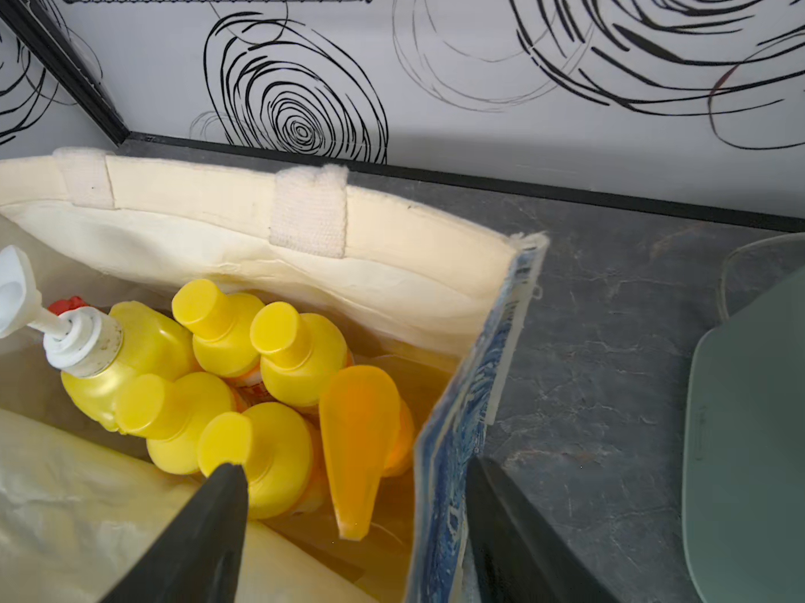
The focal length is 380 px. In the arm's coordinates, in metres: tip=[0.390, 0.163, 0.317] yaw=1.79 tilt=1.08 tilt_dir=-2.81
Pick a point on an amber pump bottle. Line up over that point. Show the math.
Amber pump bottle: pixel (358, 433)
Going straight down, the gripper lands at: (383, 495)
Error right in the picture ≈ -0.008 m
Error up in the picture ≈ 0.019 m
Picture right, in the arm's axes = (cos(yaw), sin(yaw)) = (cos(1.79), sin(1.79)) = (-0.217, 0.976)
Picture up, in the arm's axes = (-sin(yaw), cos(yaw)) = (-0.976, -0.217)
Move = error right * picture right + error up * picture up = -0.008 * (-0.217, 0.976) + 0.019 * (-0.976, -0.217) = (-0.017, -0.012) m
Goal = tip + move = (0.390, 0.163) + (-0.017, -0.012) = (0.373, 0.151) m
Distance to move = sqrt((-0.017)^2 + (-0.012)^2) = 0.021 m
Already lined up (within 0.02 m)? 0.021 >= 0.02, so no
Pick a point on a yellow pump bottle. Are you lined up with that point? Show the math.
Yellow pump bottle: pixel (139, 345)
Going straight down, the gripper lands at: (383, 495)
Error right in the picture ≈ -0.154 m
Error up in the picture ≈ 0.079 m
Picture right, in the arm's axes = (cos(yaw), sin(yaw)) = (cos(1.79), sin(1.79)) = (-0.217, 0.976)
Picture up, in the arm's axes = (-sin(yaw), cos(yaw)) = (-0.976, -0.217)
Move = error right * picture right + error up * picture up = -0.154 * (-0.217, 0.976) + 0.079 * (-0.976, -0.217) = (-0.044, -0.167) m
Goal = tip + move = (0.390, 0.163) + (-0.044, -0.167) = (0.346, -0.004) m
Distance to move = sqrt((-0.044)^2 + (-0.167)^2) = 0.173 m
Lined up (within 0.02 m)? 0.173 >= 0.02, so no
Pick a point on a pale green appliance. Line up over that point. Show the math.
Pale green appliance: pixel (795, 422)
Going straight down, the gripper lands at: (383, 495)
Error right in the picture ≈ 0.222 m
Error up in the picture ≈ 0.044 m
Picture right, in the arm's axes = (cos(yaw), sin(yaw)) = (cos(1.79), sin(1.79)) = (-0.217, 0.976)
Picture up, in the arm's axes = (-sin(yaw), cos(yaw)) = (-0.976, -0.217)
Move = error right * picture right + error up * picture up = 0.222 * (-0.217, 0.976) + 0.044 * (-0.976, -0.217) = (-0.091, 0.207) m
Goal = tip + move = (0.390, 0.163) + (-0.091, 0.207) = (0.299, 0.370) m
Distance to move = sqrt((-0.091)^2 + 0.207^2) = 0.226 m
Already lined up (within 0.02 m)? 0.226 >= 0.02, so no
